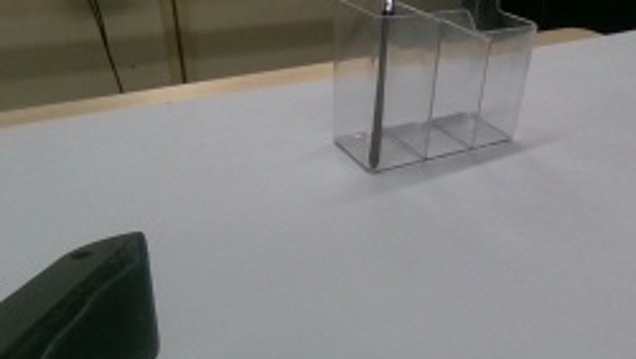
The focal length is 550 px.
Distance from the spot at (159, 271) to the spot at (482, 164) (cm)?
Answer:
Straight line: 22.3 centimeters.
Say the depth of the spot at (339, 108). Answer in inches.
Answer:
It's 15.0 inches away.
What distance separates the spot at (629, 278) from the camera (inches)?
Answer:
About 10.5 inches.
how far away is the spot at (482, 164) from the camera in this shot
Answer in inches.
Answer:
About 14.8 inches.
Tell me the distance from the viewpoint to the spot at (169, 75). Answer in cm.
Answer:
I'd estimate 156.3 centimeters.
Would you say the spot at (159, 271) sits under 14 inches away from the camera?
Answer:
yes
